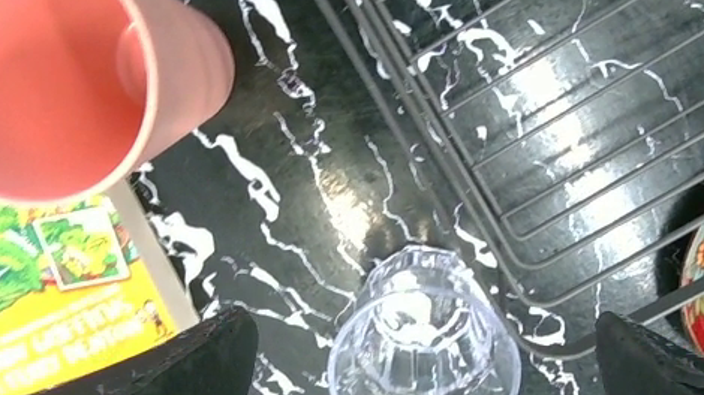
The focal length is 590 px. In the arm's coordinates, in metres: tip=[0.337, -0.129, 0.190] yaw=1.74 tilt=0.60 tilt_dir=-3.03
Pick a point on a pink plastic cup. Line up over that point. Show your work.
Pink plastic cup: pixel (60, 44)
Going straight down, the gripper lands at: (420, 192)
Error right in the image: about -0.158 m
Error up in the image: about 0.073 m
Image right, in the arm's axes = (cos(yaw), sin(yaw)) = (cos(1.74), sin(1.74)) = (-0.168, 0.986)
Image up, in the arm's axes = (-sin(yaw), cos(yaw)) = (-0.986, -0.168)
Move = error right * image right + error up * image up = -0.158 * (-0.168, 0.986) + 0.073 * (-0.986, -0.168) = (-0.045, -0.168) m
Goal = tip + move = (0.337, -0.129) + (-0.045, -0.168) = (0.292, -0.297) m
Distance to move = sqrt((-0.045)^2 + (-0.168)^2) = 0.174 m
Already lined up (within 0.02 m)? 0.174 >= 0.02, so no
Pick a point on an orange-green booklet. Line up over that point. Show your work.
Orange-green booklet: pixel (51, 314)
Going straight down, the gripper lands at: (420, 192)
Error right in the image: about -0.197 m
Error up in the image: about -0.064 m
Image right, in the arm's axes = (cos(yaw), sin(yaw)) = (cos(1.74), sin(1.74)) = (-0.168, 0.986)
Image up, in the arm's axes = (-sin(yaw), cos(yaw)) = (-0.986, -0.168)
Move = error right * image right + error up * image up = -0.197 * (-0.168, 0.986) + (-0.064) * (-0.986, -0.168) = (0.096, -0.183) m
Goal = tip + move = (0.337, -0.129) + (0.096, -0.183) = (0.433, -0.312) m
Distance to move = sqrt(0.096^2 + (-0.183)^2) = 0.207 m
Already lined up (within 0.02 m)? 0.207 >= 0.02, so no
